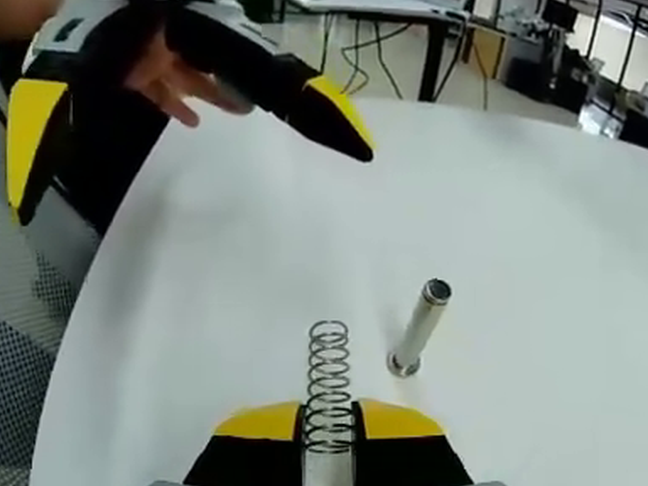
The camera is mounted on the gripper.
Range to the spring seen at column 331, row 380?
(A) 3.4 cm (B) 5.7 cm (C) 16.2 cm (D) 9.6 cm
(C)
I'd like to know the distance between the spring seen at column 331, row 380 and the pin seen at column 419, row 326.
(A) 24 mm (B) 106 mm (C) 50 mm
(C)
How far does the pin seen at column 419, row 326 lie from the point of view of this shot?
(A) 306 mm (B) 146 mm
(B)
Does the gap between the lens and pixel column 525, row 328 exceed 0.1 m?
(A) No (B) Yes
(B)
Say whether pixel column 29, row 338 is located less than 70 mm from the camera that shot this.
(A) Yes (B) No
(B)
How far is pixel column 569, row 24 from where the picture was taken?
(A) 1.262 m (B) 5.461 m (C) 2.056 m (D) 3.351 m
(D)
